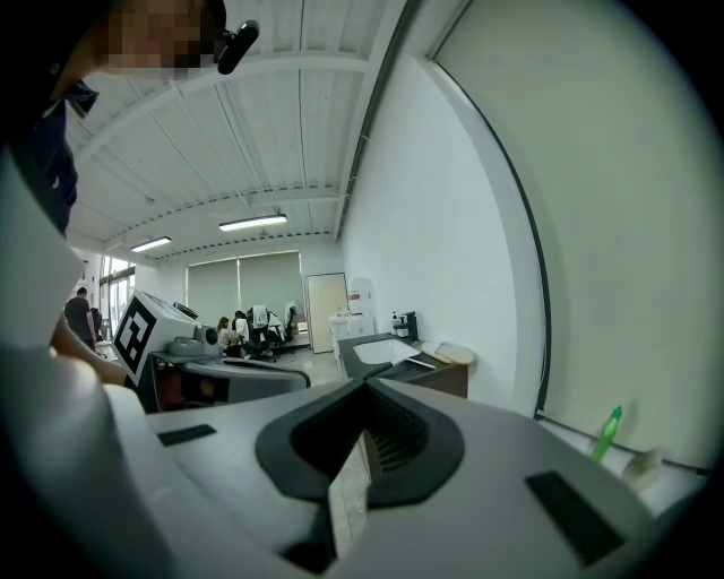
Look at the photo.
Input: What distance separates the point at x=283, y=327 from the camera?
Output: 391.1 cm
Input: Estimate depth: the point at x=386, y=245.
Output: 144.8 cm
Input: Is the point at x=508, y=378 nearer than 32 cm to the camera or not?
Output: No
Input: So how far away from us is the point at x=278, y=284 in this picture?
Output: 406.8 cm
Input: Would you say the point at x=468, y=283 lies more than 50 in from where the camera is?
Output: No
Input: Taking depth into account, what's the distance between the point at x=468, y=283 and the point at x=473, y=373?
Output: 37.6 cm
